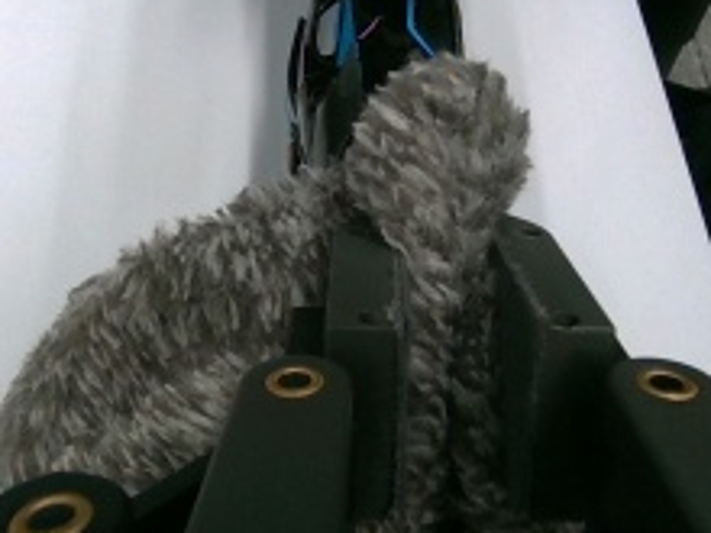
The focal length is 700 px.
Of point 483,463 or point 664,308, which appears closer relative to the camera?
point 483,463

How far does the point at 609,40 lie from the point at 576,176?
53 mm

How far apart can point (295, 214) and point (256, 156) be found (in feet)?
0.281

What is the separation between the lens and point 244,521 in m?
0.054

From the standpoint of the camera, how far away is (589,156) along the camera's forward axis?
0.666ft

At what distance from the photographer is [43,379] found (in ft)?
0.360

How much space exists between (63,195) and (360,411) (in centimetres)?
13.6

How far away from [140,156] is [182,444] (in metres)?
0.111

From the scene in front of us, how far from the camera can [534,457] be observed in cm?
8.0

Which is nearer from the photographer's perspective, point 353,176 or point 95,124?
point 353,176

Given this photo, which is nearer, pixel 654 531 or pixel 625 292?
pixel 654 531

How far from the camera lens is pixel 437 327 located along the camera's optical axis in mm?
92

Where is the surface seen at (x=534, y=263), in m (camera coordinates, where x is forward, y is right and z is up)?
(0.090, 0.023, 0.000)

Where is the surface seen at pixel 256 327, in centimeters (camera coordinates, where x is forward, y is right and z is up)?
(10.7, -1.5, -0.9)

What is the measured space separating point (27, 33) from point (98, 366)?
0.137 m

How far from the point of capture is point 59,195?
0.185 m

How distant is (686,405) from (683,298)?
13.5 cm

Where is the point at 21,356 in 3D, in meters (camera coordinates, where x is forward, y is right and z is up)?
(0.169, -0.079, -0.021)

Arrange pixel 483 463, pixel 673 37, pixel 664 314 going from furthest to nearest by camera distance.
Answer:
pixel 673 37
pixel 664 314
pixel 483 463

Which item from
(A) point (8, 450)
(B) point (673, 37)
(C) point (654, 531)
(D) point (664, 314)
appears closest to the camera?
(C) point (654, 531)

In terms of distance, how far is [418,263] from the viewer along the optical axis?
9.3cm

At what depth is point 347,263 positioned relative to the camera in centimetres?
9.0

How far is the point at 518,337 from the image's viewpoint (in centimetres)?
8.4
